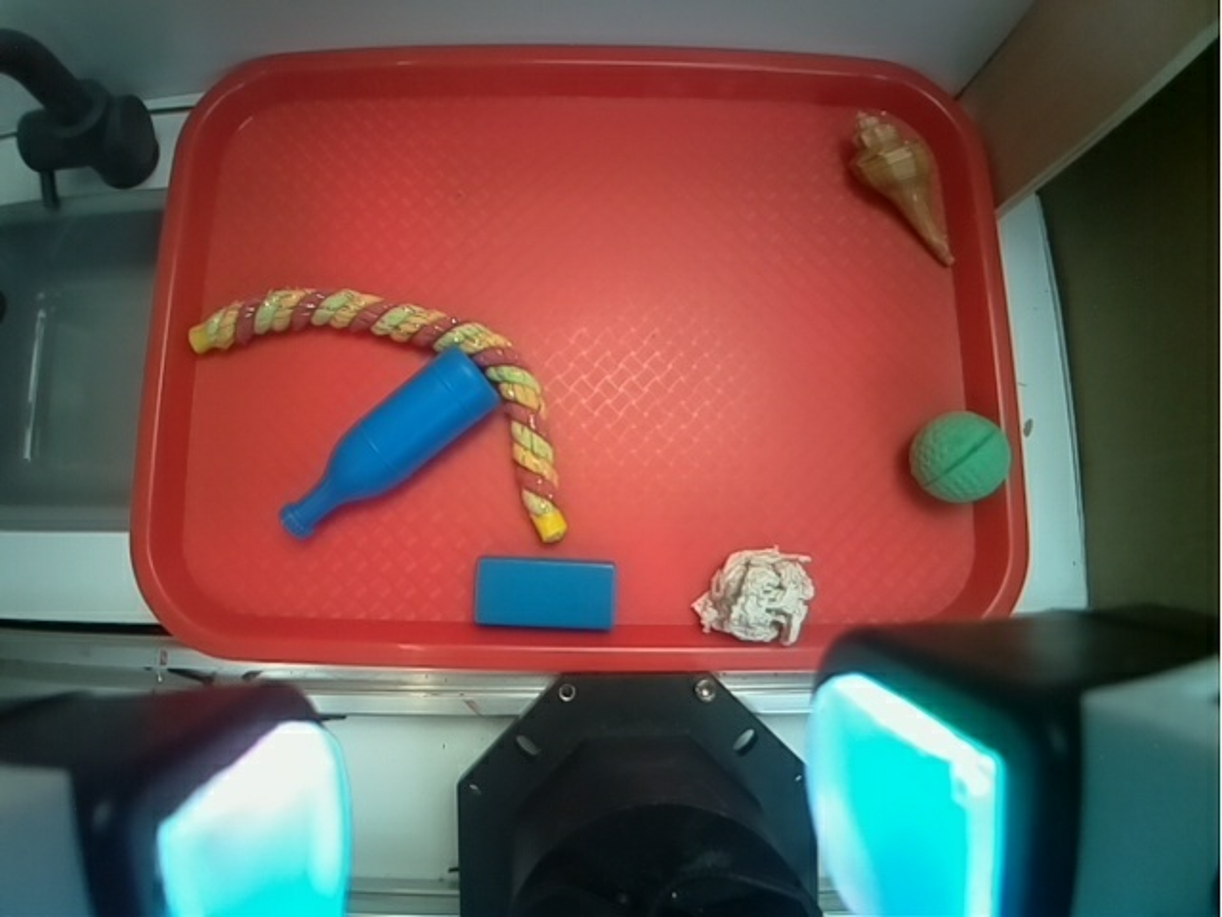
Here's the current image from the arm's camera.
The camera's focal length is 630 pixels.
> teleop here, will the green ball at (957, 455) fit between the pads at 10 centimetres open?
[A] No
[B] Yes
B
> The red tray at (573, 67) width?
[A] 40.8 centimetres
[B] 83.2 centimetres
A
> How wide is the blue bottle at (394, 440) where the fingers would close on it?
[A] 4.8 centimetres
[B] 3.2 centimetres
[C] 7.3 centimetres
B
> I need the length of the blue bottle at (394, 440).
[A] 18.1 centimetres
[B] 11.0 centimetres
B
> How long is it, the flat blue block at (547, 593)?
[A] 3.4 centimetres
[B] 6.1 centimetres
B
